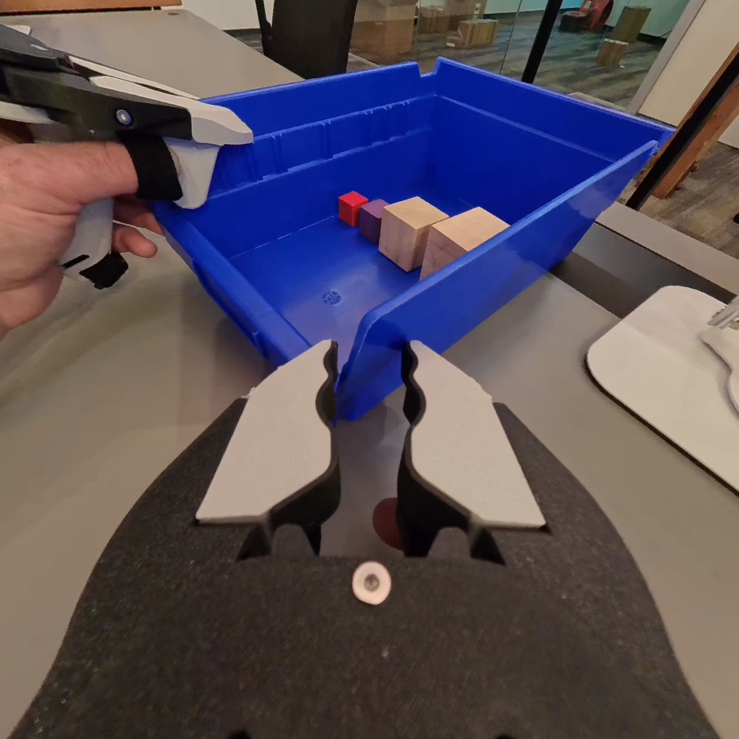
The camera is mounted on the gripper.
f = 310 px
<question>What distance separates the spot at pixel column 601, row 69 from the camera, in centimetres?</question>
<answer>That's 364.6 cm.</answer>
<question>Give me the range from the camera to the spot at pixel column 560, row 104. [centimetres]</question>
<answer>Estimated at 24.6 cm.</answer>
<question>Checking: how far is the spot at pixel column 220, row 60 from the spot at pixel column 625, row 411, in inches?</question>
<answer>Roughly 41.8 in in a straight line.</answer>
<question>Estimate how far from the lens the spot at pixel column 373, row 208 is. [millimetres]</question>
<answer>Approximately 277 mm.</answer>
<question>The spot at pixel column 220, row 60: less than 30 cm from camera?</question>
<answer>No</answer>
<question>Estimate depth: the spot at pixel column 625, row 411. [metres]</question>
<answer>Close to 0.203 m.</answer>
